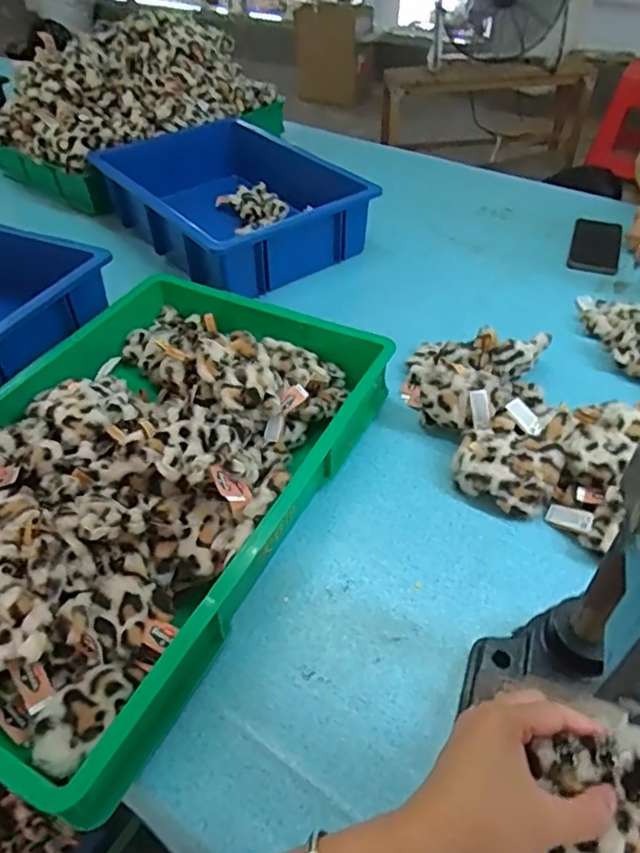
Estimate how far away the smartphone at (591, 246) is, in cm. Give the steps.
Opposite edges: (570, 243), (620, 250)
True size across the line of sight ≈ 8.8 cm
Size in pixels = √((620 - 570)² + (250 - 243)²) = 50 px
Focal length ≈ 610 px
Distance from the camera = focal length × true size / size in pixels = 610 × 8.8 / 50 = 107.4 cm
